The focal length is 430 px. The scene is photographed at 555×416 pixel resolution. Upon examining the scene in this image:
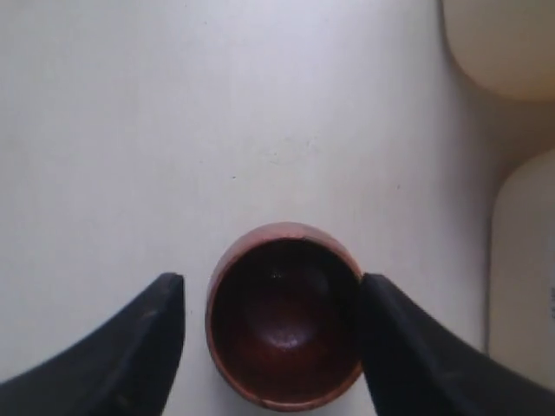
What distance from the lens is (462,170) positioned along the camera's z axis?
248mm

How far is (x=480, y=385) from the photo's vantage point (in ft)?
0.225

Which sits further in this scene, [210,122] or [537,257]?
[210,122]

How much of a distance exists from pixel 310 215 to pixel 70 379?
186mm

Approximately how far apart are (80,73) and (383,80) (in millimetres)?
182

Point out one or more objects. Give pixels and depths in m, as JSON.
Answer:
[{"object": "cup", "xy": [285, 325], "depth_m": 0.228}]

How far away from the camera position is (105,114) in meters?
0.255

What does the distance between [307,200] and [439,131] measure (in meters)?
0.087

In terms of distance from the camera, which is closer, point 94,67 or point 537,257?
point 537,257

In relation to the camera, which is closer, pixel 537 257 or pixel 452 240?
pixel 537 257

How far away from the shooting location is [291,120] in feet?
0.832

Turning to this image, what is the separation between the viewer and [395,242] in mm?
243

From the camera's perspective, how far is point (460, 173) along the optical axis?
24.8 cm

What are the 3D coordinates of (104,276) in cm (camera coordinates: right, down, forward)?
(-9.7, 4.9, 24.3)

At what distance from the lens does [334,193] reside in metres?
0.248

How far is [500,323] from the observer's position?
8.55 inches

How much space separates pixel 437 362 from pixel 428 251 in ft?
0.579

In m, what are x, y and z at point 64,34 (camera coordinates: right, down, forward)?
(-0.129, -0.095, 0.262)
